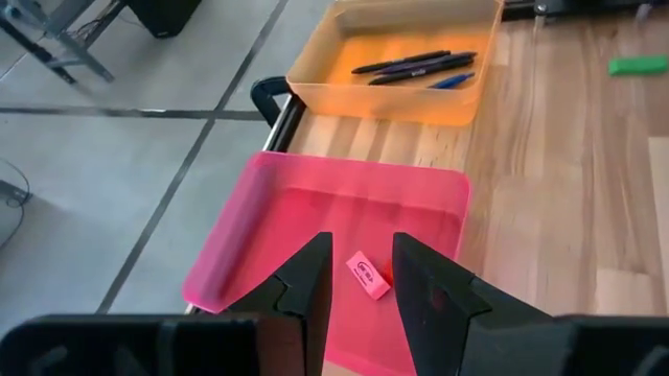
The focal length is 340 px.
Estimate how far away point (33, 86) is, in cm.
362.9
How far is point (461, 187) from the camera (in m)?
0.32
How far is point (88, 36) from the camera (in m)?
3.29
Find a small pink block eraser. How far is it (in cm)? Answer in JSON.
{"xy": [368, 274], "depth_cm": 34.6}
